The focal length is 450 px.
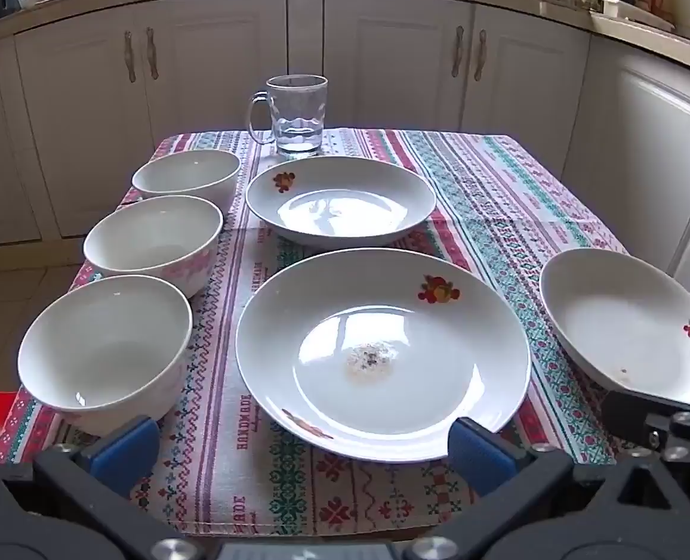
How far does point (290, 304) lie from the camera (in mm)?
302

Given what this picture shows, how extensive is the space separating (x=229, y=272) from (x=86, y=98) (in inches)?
38.27

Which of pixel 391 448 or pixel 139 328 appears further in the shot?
pixel 139 328

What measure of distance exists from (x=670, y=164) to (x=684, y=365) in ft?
2.49

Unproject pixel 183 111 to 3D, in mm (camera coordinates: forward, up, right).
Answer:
(1046, 448, -409)

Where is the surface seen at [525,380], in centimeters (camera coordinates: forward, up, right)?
(23.6, -5.6, 10.4)

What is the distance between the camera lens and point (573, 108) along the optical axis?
3.699ft

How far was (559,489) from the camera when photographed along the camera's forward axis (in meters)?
0.08

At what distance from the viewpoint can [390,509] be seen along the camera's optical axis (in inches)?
8.07

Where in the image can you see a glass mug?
(296,113)

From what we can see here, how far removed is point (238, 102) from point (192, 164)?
70.6 centimetres

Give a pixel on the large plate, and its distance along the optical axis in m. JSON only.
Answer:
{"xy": [383, 352], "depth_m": 0.289}

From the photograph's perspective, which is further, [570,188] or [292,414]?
[570,188]

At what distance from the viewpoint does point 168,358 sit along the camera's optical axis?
0.831 ft

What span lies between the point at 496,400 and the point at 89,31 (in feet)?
3.88

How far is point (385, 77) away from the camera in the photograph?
1.06 meters

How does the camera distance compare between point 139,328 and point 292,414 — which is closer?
point 292,414

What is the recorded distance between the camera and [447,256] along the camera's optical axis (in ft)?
1.28

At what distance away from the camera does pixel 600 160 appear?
105.5cm
